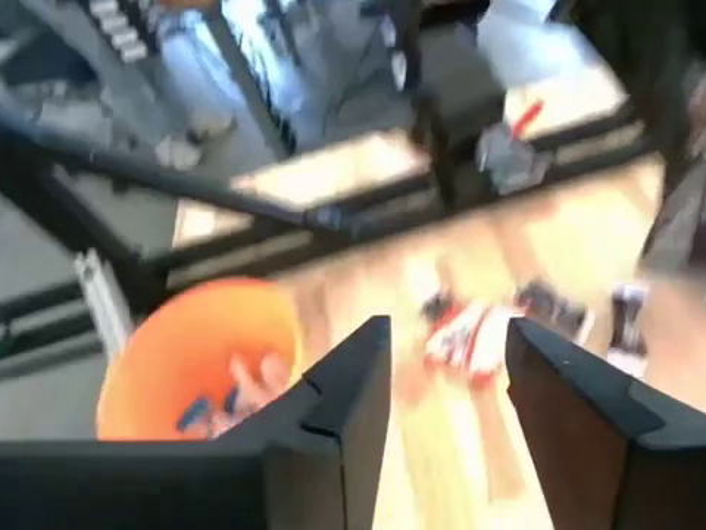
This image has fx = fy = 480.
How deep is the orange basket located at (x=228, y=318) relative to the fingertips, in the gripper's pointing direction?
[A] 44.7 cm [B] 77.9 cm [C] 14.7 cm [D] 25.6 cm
D
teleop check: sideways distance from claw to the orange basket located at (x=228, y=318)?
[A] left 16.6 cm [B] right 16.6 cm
A
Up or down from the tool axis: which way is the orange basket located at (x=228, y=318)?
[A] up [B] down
B
